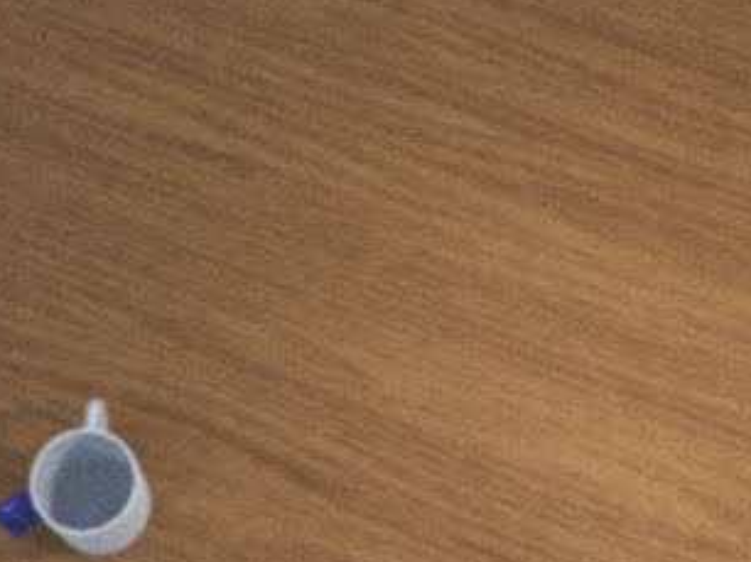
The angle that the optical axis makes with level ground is 67°.
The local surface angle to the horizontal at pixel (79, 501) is 0°.
